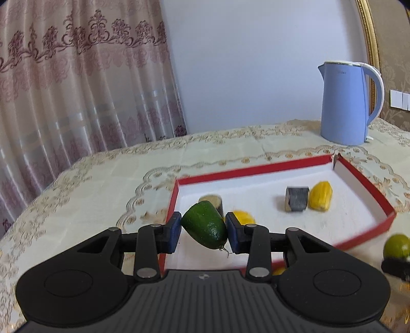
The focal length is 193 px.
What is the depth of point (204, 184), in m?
0.340
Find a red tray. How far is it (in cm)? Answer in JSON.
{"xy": [363, 179], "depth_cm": 24.0}
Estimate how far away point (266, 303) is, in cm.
4.6
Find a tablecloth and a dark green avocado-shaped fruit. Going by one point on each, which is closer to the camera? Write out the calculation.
Tablecloth: pixel (102, 179), depth ≈ 47.5 cm
Dark green avocado-shaped fruit: pixel (205, 225), depth ≈ 12.9 cm
Depths: 12.9 < 47.5
Answer: dark green avocado-shaped fruit
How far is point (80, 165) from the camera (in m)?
0.616
